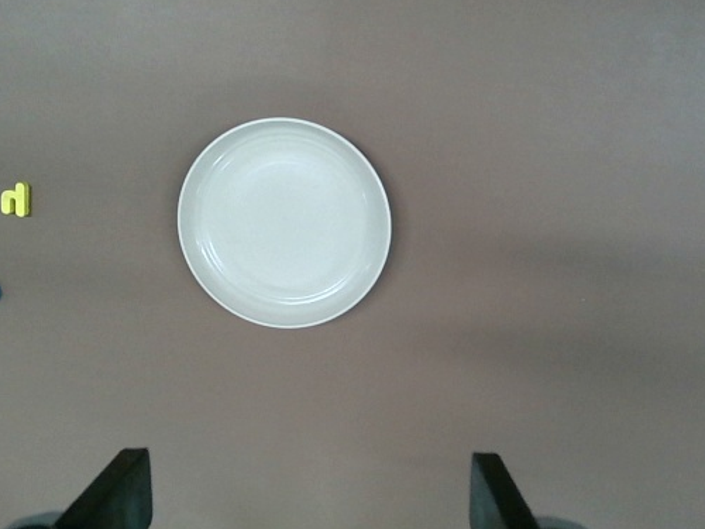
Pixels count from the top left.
is the spot at (454, 239) closer than 200 millimetres to the camera
(yes/no) -> no
Distance of the spot at (199, 151) from camera < 1000 millimetres? (yes/no) -> yes
Which sits in front relative to the camera, the spot at (310, 37) or the spot at (250, 515)? Answer in a sentence. -> Between the spot at (310, 37) and the spot at (250, 515), the one that comes first in depth is the spot at (310, 37).
distance camera the spot at (182, 256)
(in millimetres) Answer in a sentence. -> The distance from the camera to the spot at (182, 256) is 544 millimetres.
